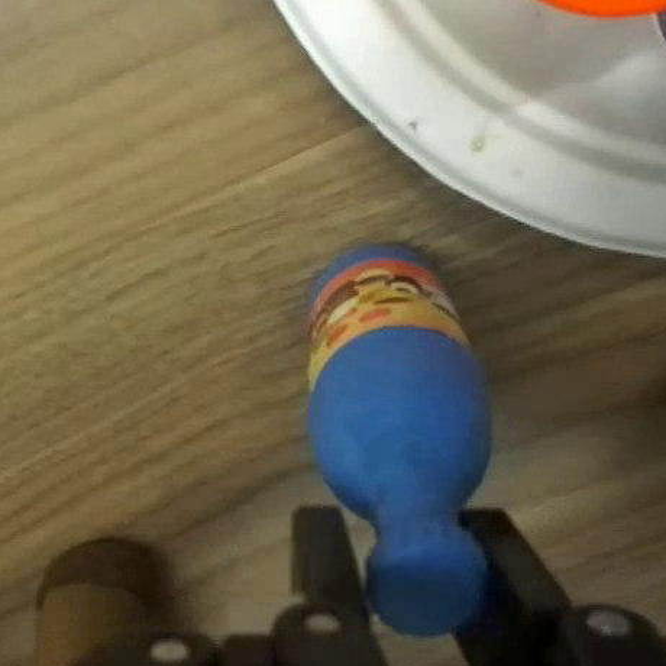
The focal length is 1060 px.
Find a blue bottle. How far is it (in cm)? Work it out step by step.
Location: (397, 375)
Edge pixels: (310, 440), (490, 440)
Size in pixels = 490 − 310 = 180 px
Physical size ≈ 3.0 cm
Distance = focal length × physical size / size in pixels = 1060 × 3.0 / 180 = 17.7 cm
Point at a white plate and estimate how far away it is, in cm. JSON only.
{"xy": [537, 100], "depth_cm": 20.9}
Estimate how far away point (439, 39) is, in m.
0.205
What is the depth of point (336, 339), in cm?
19.8
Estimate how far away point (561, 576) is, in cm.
27.6
